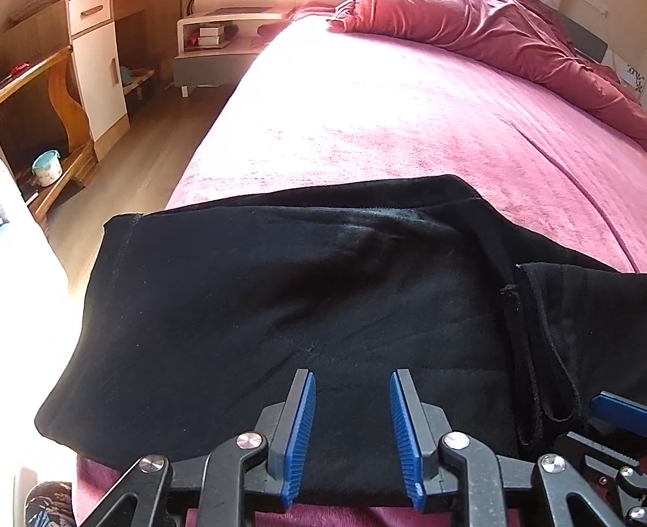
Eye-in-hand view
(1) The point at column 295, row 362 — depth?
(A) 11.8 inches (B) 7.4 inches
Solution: B
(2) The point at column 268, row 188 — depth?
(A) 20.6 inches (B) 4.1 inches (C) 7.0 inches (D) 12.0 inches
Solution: D
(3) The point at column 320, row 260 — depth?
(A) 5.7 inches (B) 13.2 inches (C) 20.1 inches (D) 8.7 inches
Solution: D
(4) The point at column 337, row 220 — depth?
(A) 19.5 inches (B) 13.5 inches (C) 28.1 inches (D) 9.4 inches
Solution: D
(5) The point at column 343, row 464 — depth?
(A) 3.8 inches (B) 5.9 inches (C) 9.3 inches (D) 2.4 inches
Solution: B
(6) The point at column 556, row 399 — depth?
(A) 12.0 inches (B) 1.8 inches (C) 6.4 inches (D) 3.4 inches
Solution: C
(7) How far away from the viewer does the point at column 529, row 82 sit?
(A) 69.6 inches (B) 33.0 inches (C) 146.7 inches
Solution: B
